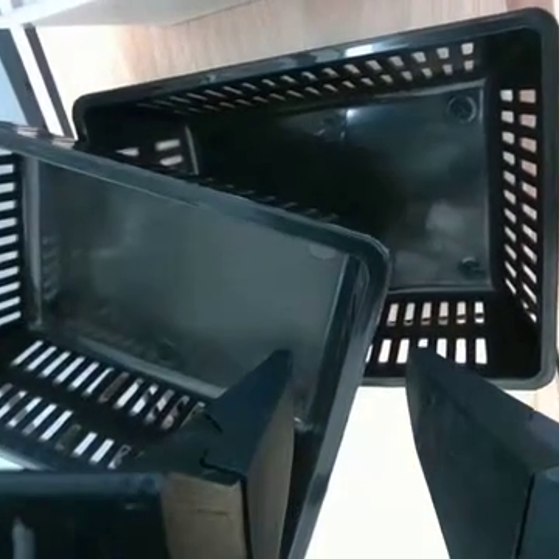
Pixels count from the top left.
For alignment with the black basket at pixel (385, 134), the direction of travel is right.
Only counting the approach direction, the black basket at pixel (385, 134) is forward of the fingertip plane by 15 cm.
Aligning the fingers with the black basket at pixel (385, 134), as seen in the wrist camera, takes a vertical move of 4 cm up.
